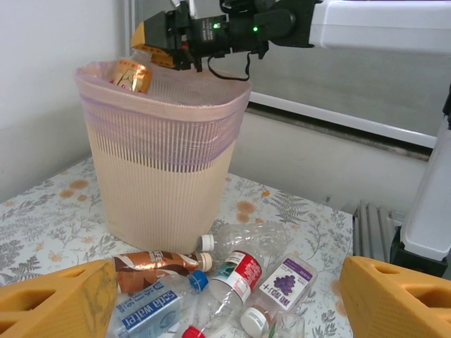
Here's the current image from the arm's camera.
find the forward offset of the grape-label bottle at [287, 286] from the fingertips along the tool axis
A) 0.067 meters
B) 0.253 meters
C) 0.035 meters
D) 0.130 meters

B)

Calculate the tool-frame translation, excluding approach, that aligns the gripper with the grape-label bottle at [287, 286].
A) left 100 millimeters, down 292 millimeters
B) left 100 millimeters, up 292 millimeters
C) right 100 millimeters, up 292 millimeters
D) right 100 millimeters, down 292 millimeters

D)

